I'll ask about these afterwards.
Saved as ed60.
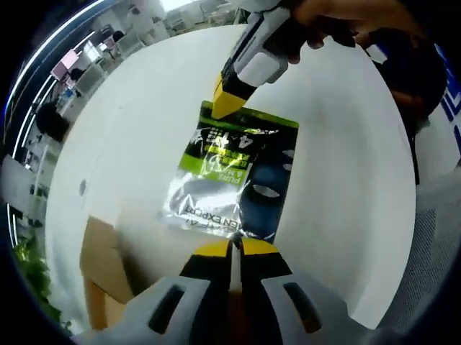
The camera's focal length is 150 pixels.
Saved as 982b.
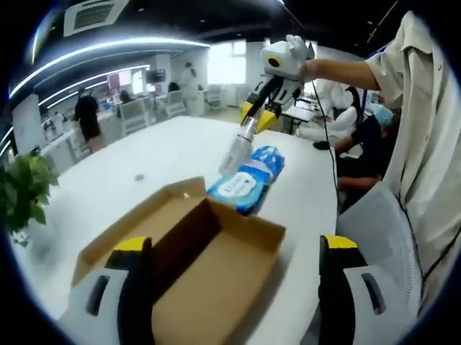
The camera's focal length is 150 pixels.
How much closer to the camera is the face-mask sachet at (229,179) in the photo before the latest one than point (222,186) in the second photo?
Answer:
22.6 cm.
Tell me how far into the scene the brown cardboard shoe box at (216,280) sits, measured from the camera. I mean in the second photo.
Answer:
21.4 cm.
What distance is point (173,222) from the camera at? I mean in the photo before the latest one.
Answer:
14.5 cm.
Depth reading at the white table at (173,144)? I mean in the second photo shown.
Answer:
68.8 cm.
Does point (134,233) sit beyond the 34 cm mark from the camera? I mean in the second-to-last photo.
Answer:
Nope.
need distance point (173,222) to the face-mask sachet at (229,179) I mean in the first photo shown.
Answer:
7.6 cm.
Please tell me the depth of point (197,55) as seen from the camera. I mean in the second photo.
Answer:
453.1 cm.
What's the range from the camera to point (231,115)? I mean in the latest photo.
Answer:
423.6 cm.
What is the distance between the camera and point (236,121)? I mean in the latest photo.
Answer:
374.0 cm.
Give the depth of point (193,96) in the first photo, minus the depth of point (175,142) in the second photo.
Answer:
-48.6 cm.
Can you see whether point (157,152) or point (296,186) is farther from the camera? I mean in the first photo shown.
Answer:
Point (157,152).
